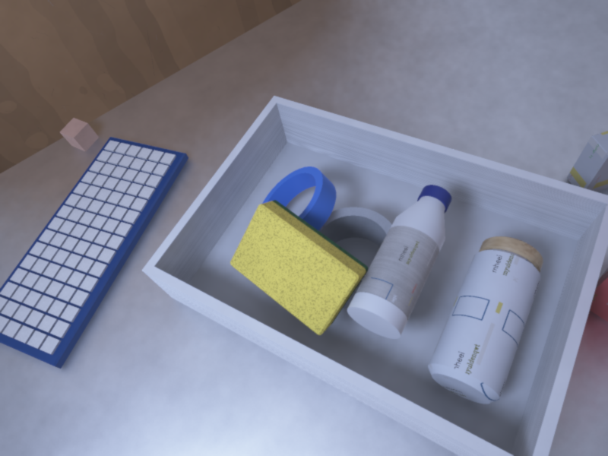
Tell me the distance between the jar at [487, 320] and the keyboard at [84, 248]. 18.0 in
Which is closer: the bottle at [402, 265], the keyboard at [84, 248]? the bottle
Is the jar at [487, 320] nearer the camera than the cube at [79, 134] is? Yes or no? yes
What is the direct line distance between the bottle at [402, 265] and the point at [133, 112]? 19.9 in
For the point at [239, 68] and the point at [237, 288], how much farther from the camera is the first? 7.7 in
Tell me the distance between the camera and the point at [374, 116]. 23.7 in
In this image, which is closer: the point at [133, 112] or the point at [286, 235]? the point at [286, 235]
